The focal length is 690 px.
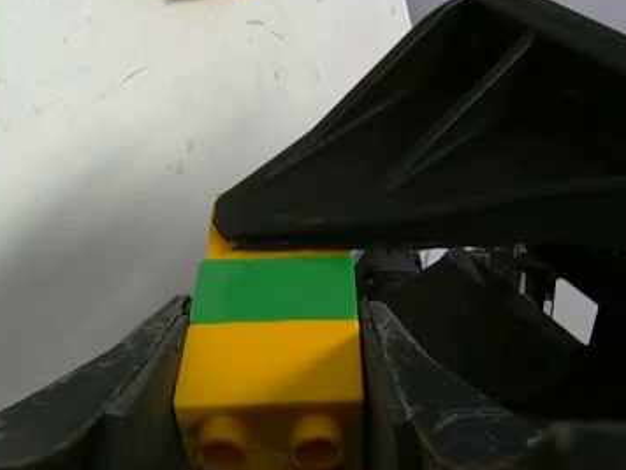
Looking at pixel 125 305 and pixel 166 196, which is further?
pixel 166 196

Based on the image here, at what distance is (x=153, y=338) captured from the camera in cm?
11.6

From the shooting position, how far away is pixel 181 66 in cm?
37.2

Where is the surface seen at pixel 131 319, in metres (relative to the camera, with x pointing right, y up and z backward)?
(-0.091, -0.042, -0.342)

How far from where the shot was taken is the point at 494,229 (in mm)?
136

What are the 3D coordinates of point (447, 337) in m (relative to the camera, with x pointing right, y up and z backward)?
(0.040, -0.030, -0.204)

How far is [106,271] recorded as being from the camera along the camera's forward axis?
32.8cm

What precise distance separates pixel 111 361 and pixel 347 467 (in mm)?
46

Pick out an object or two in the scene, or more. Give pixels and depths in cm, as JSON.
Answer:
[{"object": "yellow square brick", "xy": [271, 375], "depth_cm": 11.6}, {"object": "green brick", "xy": [271, 289], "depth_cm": 13.3}]

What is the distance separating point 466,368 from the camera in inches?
7.70

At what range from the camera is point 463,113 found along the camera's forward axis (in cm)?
14.7

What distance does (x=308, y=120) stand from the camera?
0.48 m

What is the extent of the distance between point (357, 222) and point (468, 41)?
5.7 cm

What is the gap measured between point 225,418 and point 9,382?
0.20 m

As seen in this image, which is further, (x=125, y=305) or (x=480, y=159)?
(x=125, y=305)

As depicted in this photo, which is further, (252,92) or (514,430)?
(252,92)

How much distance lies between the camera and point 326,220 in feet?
0.47

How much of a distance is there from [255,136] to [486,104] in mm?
291
